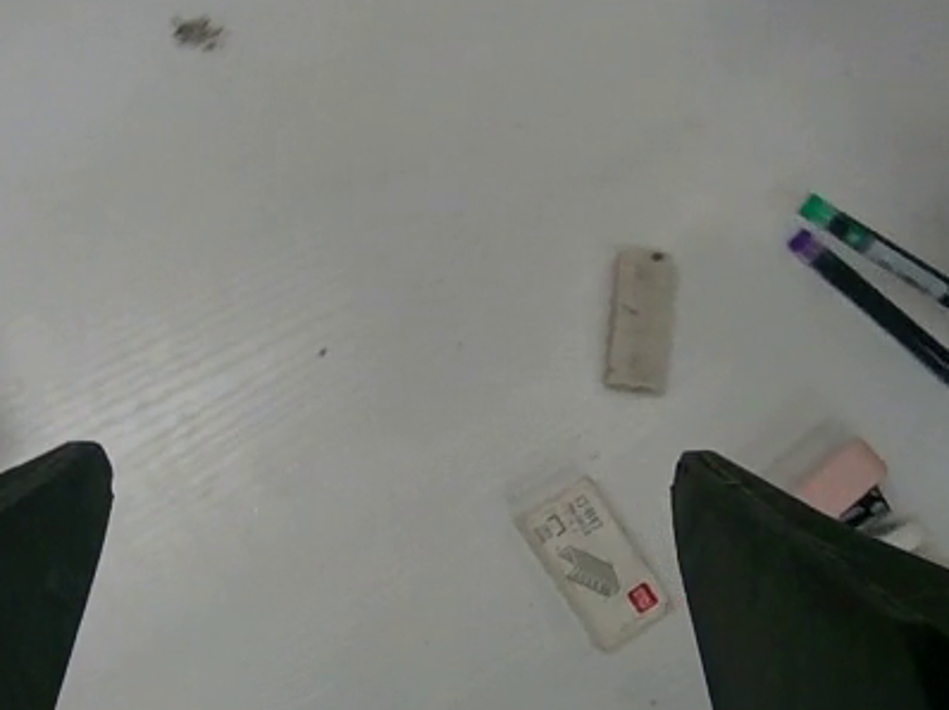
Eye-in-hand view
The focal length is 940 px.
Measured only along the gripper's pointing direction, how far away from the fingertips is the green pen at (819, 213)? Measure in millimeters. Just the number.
196
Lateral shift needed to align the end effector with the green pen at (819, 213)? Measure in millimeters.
162 to the right
